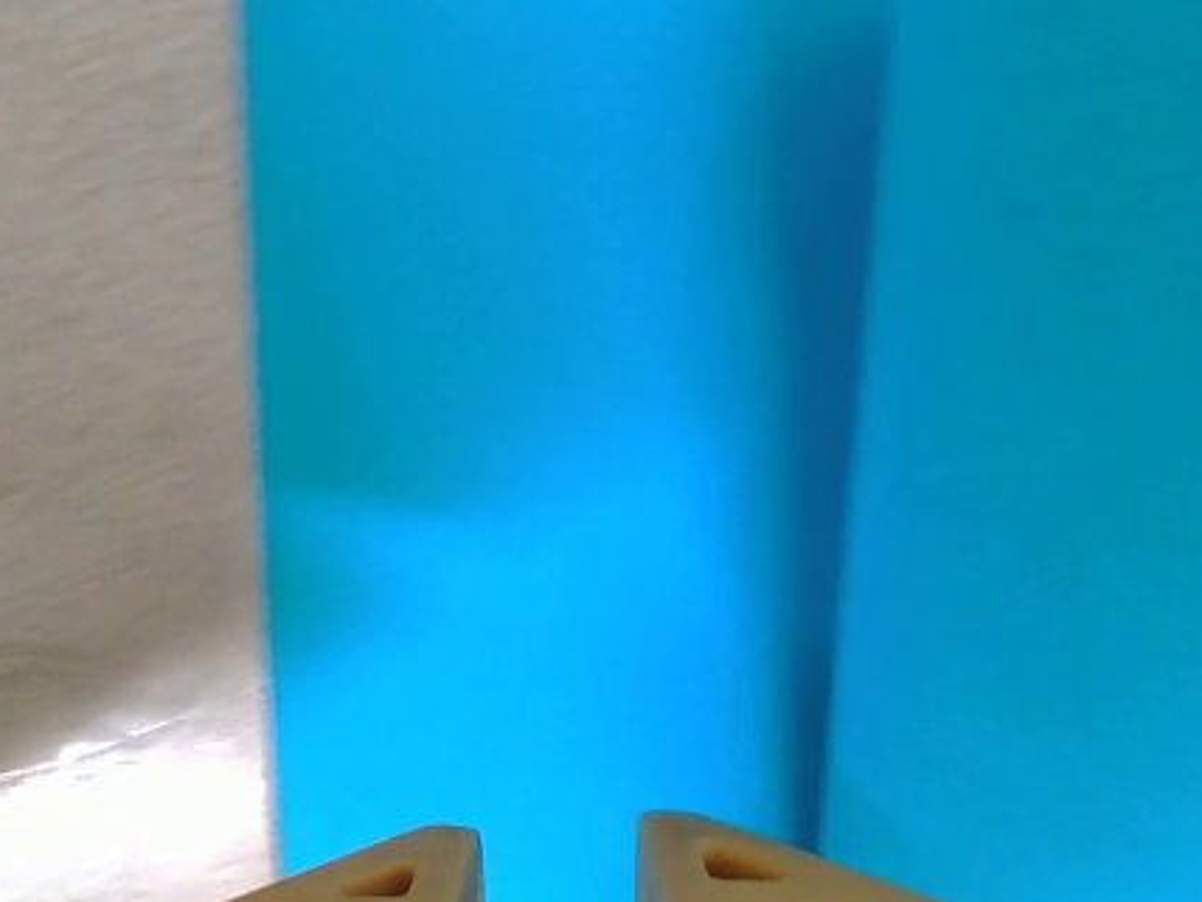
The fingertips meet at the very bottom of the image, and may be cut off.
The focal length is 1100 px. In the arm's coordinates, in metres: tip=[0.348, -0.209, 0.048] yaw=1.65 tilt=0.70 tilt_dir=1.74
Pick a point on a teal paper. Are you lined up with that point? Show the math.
Teal paper: pixel (574, 344)
Where the gripper would land if it went straight down: (367, 705)
Offset right in the image ~ 0.027 m
Offset up in the image ~ 0.034 m
Image right, in the arm's axes = (cos(yaw), sin(yaw)) = (cos(1.65), sin(1.65)) = (-0.079, 0.997)
Image up, in the arm's axes = (-sin(yaw), cos(yaw)) = (-0.997, -0.079)
Move = offset right * image right + offset up * image up = 0.027 * (-0.079, 0.997) + 0.034 * (-0.997, -0.079) = (-0.036, 0.024) m
Target = tip + move = (0.348, -0.209) + (-0.036, 0.024) = (0.312, -0.185) m
Length of the move = sqrt((-0.036)**2 + 0.024**2) = 0.043 m
Lined up (within 0.02 m)? 0.043 >= 0.02, so no
